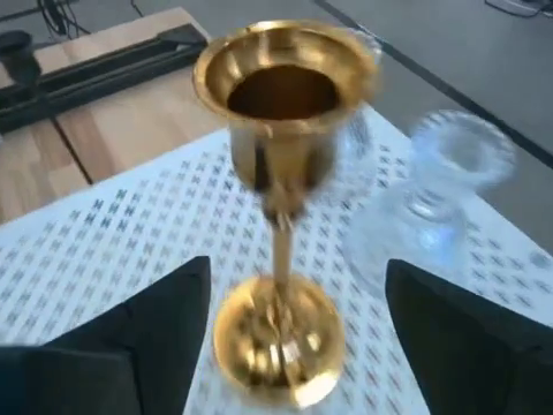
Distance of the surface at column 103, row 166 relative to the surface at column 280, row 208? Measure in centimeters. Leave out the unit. 43.3
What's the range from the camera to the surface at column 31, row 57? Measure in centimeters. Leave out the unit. 26.9
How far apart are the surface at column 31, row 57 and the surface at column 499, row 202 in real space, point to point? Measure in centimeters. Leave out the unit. 165.3
